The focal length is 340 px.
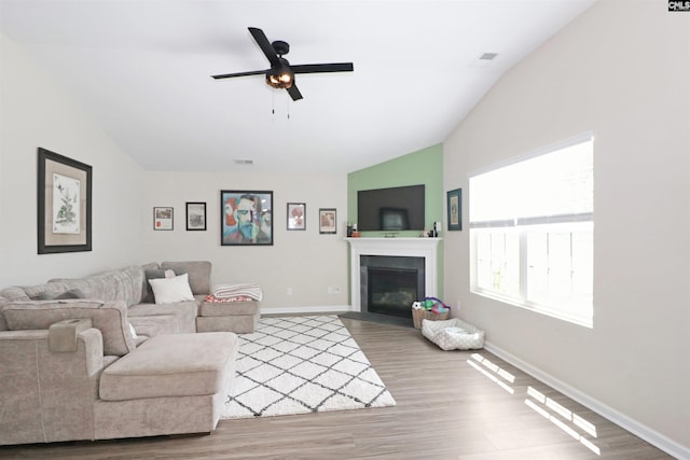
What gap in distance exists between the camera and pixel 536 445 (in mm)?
2111

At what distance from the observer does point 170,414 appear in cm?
213

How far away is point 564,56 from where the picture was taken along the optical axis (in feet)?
9.29

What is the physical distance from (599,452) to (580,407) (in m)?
0.59

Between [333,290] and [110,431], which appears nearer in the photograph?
[110,431]

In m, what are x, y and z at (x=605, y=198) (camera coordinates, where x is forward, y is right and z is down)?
(2.47, 1.87, -0.22)

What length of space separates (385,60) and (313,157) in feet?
7.75

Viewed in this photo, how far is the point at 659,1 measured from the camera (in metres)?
2.11

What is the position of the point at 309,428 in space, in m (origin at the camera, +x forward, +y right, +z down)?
(2.31, -0.24, 1.34)

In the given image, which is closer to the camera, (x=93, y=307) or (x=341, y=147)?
(x=93, y=307)

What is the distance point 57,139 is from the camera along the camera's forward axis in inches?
133

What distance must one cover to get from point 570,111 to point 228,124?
3.65 m

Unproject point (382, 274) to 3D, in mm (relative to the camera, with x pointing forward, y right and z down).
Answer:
(5598, 607, 721)

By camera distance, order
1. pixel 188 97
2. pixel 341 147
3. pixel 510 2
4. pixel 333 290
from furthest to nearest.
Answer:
1. pixel 333 290
2. pixel 341 147
3. pixel 188 97
4. pixel 510 2

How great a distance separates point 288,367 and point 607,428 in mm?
2529

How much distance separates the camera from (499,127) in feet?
12.1

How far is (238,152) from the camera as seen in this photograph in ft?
16.7

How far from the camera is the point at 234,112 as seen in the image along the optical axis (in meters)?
4.05

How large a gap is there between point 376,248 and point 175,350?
12.1 ft

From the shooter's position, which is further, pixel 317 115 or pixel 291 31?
pixel 317 115

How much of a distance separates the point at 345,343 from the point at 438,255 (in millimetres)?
1908

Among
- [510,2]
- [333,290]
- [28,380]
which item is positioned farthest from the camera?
[333,290]

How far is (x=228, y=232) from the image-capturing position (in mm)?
5797
